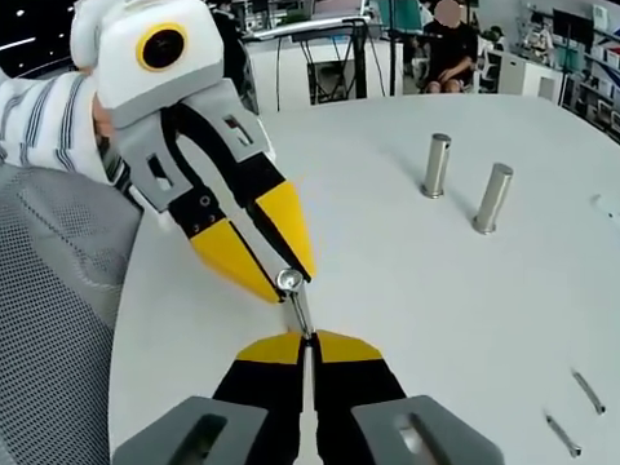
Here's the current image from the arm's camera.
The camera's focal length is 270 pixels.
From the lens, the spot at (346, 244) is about 22.6 centimetres away.
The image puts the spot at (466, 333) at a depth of 15.5 centimetres.
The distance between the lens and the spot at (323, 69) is 209.0 centimetres.
